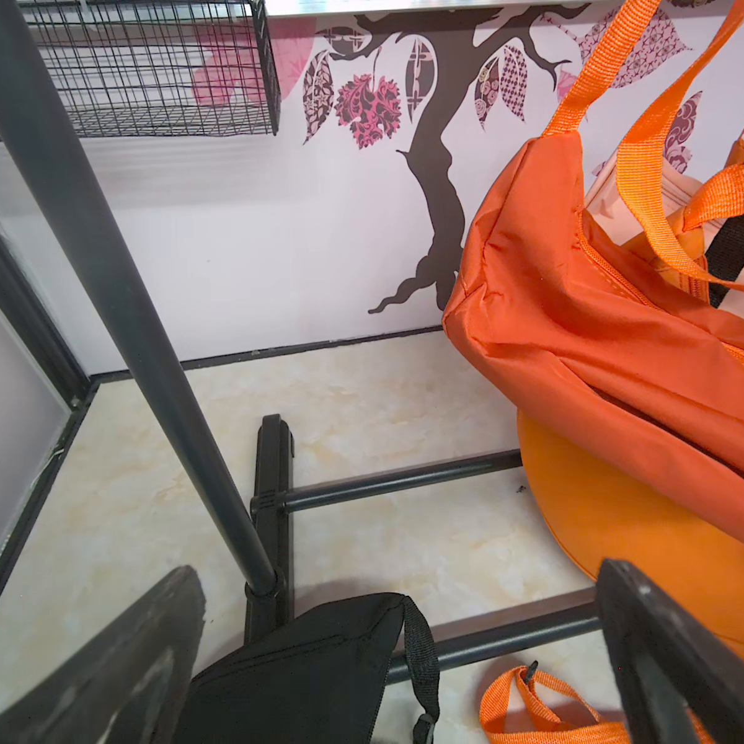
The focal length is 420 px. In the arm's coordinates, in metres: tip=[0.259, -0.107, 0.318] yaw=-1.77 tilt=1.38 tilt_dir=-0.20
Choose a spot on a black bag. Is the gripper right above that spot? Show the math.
Black bag: pixel (296, 686)
Going straight down, the gripper lands: below the picture
Error right in the picture: about -0.077 m
Error up in the picture: about 0.056 m
Picture right, in the arm's axes = (cos(yaw), sin(yaw)) = (cos(-1.77), sin(-1.77)) = (-0.198, -0.980)
Picture up, in the arm's axes = (-sin(yaw), cos(yaw)) = (0.980, -0.198)
Move = error right * picture right + error up * picture up = -0.077 * (-0.198, -0.980) + 0.056 * (0.980, -0.198) = (0.070, 0.064) m
Goal = tip + move = (0.259, -0.107) + (0.070, 0.064) = (0.329, -0.043) m
Length of the move = sqrt(0.070^2 + 0.064^2) = 0.095 m
Lined up (within 0.02 m)? 0.095 >= 0.02, so no
